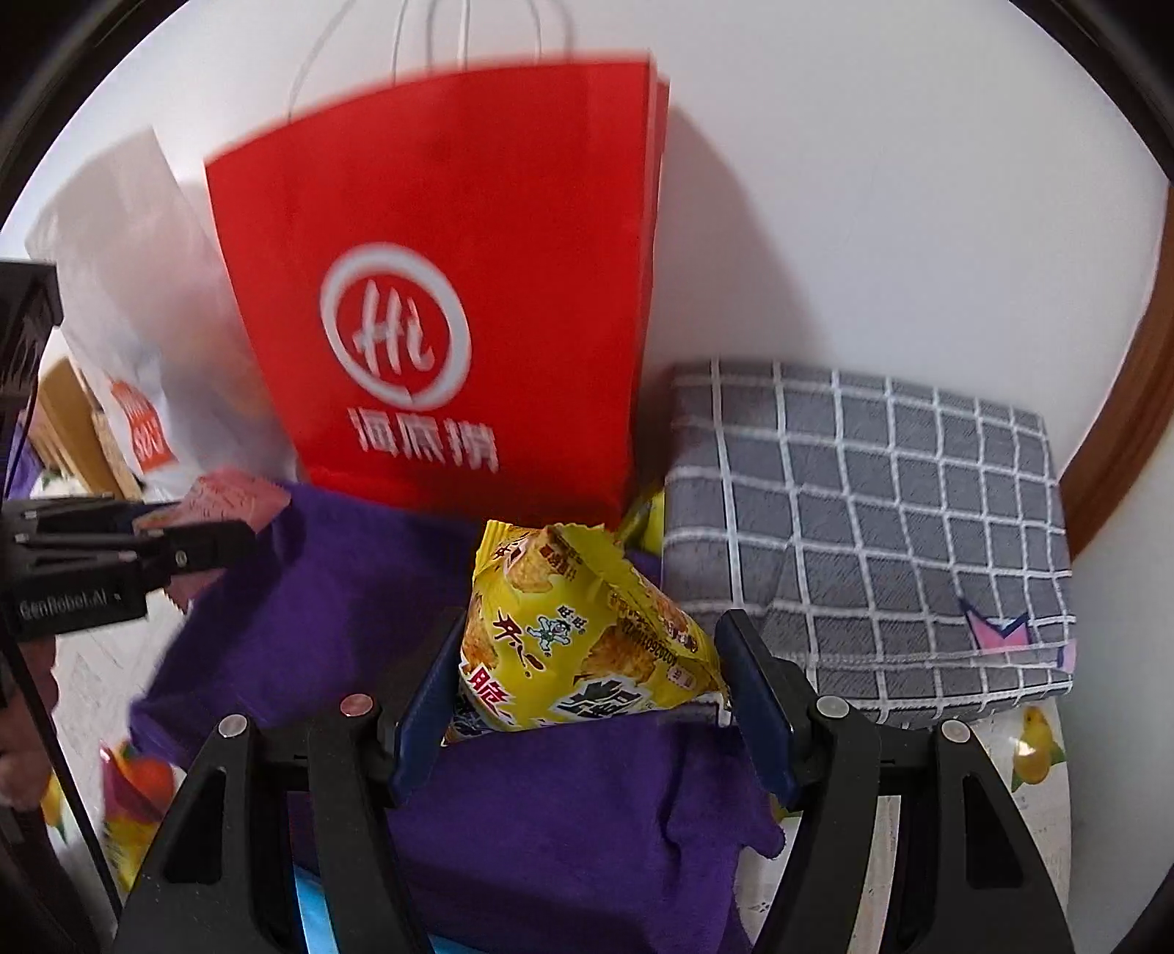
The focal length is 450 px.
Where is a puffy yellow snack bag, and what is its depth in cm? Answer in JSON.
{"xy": [569, 637], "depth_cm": 8.4}
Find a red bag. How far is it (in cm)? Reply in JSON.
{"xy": [438, 249], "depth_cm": 15.3}
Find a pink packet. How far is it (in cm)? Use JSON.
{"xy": [221, 494], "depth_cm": 15.3}
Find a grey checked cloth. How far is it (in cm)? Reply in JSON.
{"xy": [845, 508], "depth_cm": 24.1}
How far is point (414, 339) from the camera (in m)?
0.184
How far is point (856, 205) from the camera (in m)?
0.197
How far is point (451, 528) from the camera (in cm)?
26.0
